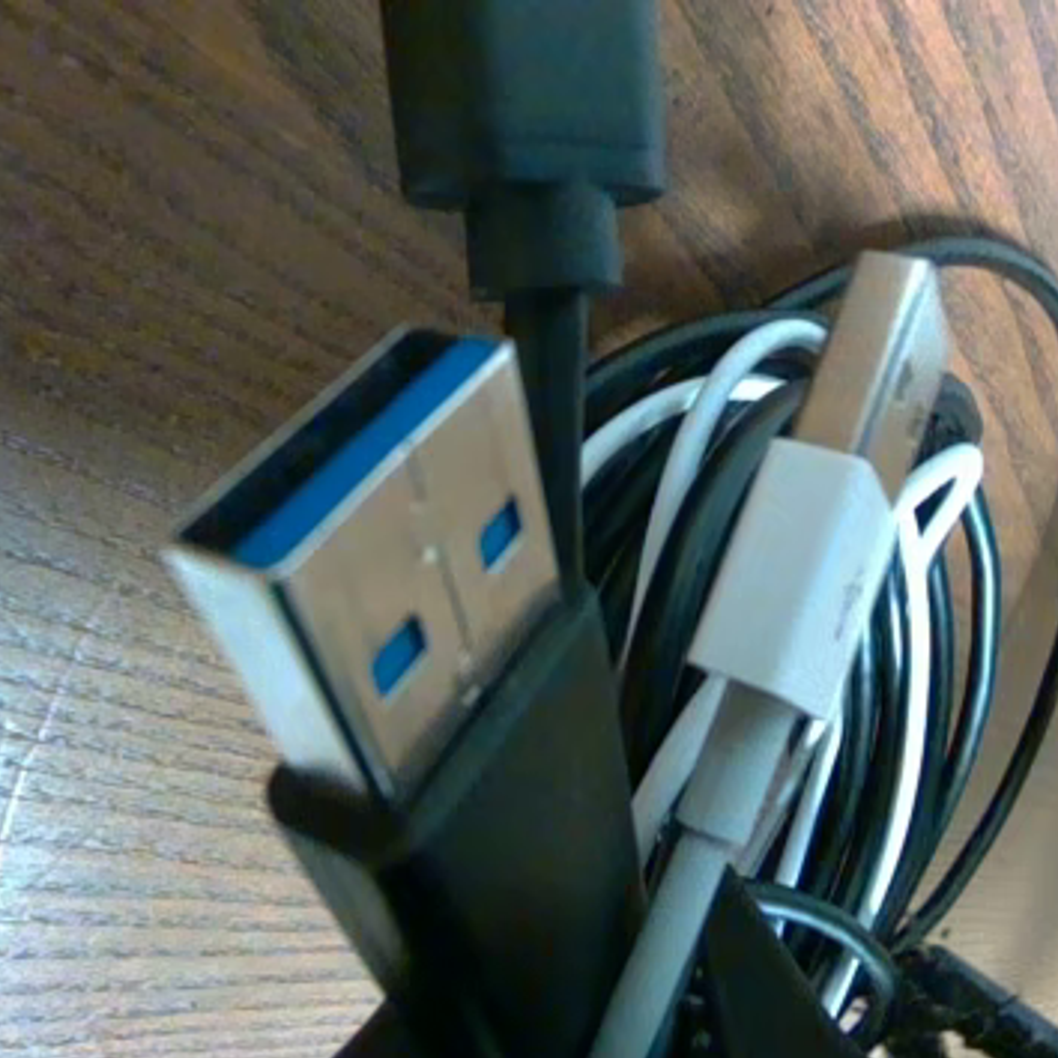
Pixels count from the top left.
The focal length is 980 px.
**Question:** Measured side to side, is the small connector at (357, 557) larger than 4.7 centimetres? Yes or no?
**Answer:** no

